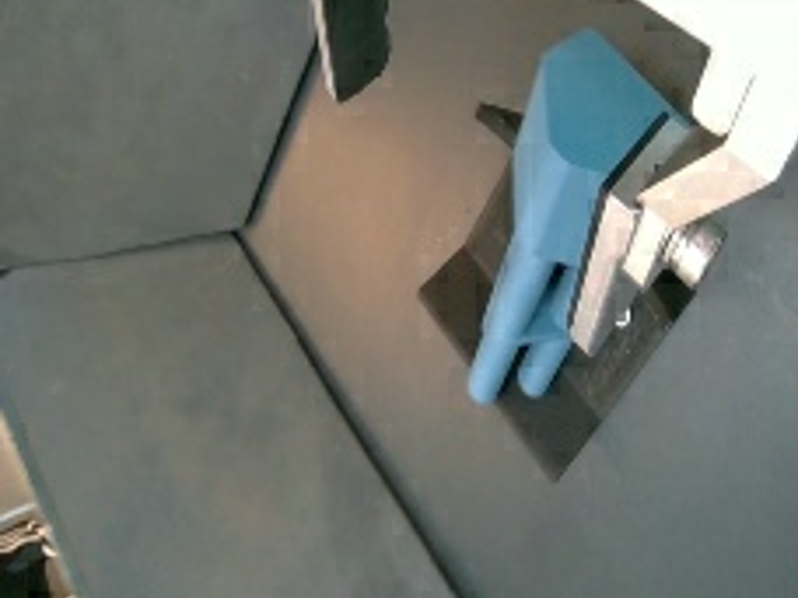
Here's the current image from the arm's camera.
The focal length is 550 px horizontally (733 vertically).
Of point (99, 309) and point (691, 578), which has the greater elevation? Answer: point (99, 309)
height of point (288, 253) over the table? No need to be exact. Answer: 0 centimetres
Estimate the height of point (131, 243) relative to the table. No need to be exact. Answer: 6 centimetres
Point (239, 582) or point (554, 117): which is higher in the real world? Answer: point (554, 117)
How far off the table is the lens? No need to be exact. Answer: 32 centimetres
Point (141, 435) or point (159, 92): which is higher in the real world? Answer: point (141, 435)
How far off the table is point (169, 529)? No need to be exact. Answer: 10 centimetres
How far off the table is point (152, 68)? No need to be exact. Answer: 7 centimetres
